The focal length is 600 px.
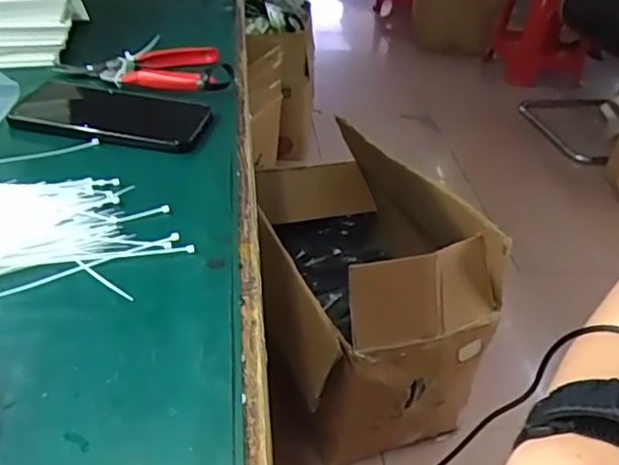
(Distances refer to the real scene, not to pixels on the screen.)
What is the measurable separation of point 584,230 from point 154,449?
1.82 meters

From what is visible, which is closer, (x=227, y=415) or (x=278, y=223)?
(x=227, y=415)

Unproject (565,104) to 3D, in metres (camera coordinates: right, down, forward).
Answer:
(1.107, -0.553, 2.611)

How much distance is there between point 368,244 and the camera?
139.8cm

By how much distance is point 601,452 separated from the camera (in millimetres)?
245

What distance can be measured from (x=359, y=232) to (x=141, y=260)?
105.9 cm

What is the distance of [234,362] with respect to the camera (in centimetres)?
31.8

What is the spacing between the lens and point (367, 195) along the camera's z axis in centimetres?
140.3

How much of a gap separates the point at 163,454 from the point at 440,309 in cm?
75.8

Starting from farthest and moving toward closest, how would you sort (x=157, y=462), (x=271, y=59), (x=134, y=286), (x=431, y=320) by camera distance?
(x=271, y=59) → (x=431, y=320) → (x=134, y=286) → (x=157, y=462)

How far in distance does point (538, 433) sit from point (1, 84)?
429 mm

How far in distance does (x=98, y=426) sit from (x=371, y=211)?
3.796ft

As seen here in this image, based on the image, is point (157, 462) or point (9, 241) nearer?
point (157, 462)

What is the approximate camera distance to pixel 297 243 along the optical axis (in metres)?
1.35

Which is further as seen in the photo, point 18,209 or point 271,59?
point 271,59

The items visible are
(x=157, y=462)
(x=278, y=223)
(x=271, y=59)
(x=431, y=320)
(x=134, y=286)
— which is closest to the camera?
(x=157, y=462)

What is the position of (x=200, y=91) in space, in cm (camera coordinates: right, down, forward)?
(-10.1, -13.1, 55.9)

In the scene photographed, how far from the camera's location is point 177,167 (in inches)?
18.40

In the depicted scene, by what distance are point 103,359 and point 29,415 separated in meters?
0.04

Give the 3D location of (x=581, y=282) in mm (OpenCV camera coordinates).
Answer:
(801, 147, 1775)

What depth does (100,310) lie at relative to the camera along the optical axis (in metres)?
0.34

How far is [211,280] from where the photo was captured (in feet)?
1.19

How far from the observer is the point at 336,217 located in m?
1.38
